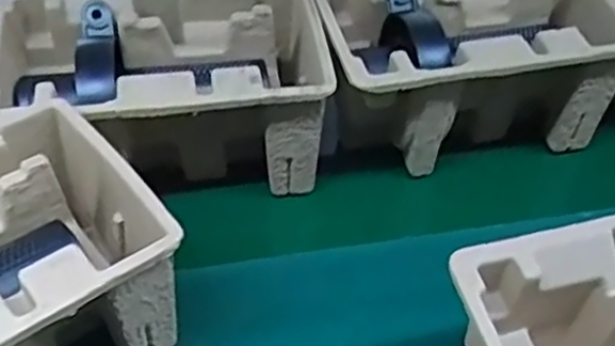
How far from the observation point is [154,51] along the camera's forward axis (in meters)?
0.55

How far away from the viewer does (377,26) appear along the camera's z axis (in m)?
0.58

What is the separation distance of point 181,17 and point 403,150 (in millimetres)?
195

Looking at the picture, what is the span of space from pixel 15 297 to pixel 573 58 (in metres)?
0.38

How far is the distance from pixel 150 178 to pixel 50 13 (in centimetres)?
13.8

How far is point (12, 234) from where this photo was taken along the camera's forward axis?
1.416ft

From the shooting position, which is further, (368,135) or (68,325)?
(368,135)

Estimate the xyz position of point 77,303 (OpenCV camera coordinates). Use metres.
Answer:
(-0.110, 0.063, 0.353)

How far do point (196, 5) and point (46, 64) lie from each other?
12.0 cm

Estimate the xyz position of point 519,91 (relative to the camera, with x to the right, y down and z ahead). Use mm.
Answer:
(163, -62, 567)

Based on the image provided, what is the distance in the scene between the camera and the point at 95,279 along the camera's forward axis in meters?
0.36

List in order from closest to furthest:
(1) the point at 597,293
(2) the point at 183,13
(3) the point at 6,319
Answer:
(3) the point at 6,319
(1) the point at 597,293
(2) the point at 183,13

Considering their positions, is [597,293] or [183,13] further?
[183,13]

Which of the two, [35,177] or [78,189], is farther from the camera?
[78,189]

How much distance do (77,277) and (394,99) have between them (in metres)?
0.25

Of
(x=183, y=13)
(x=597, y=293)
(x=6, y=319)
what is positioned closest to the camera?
(x=6, y=319)

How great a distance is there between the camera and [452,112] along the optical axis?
53.3 cm

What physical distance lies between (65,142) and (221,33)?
0.514 ft

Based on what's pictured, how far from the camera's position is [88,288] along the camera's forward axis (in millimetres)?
358

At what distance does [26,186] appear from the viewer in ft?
1.37

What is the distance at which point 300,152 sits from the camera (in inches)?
20.69

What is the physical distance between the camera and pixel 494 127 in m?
0.60

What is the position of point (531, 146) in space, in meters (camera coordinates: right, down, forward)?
(0.186, -0.021, 0.608)
